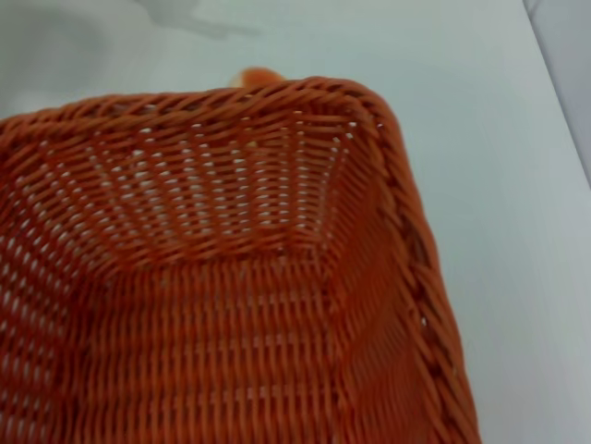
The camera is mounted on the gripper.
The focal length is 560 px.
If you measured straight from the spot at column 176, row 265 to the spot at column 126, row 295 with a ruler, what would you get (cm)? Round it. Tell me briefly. About 4 centimetres, straight-line.
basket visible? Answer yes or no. Yes.
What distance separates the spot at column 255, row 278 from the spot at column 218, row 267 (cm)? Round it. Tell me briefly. Estimated: 3 centimetres.
